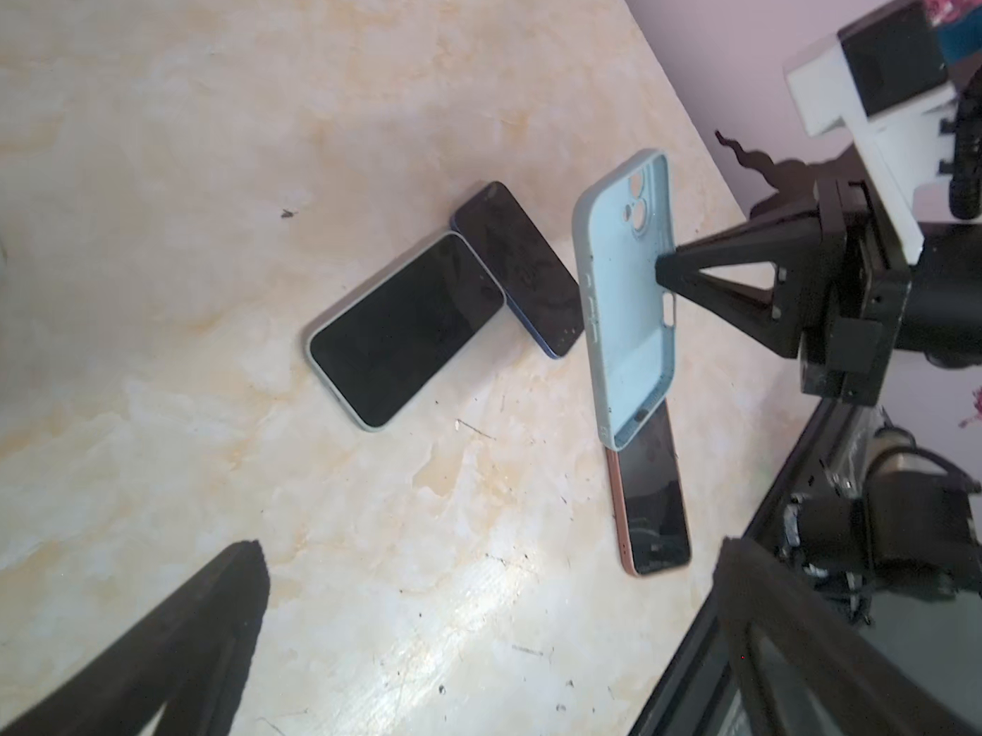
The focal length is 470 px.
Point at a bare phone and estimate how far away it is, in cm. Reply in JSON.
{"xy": [643, 468], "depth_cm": 40.4}
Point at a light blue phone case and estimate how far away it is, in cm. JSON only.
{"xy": [624, 218], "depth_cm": 23.9}
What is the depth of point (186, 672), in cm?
7.4
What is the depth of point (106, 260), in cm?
26.2
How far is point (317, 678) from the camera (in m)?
0.25
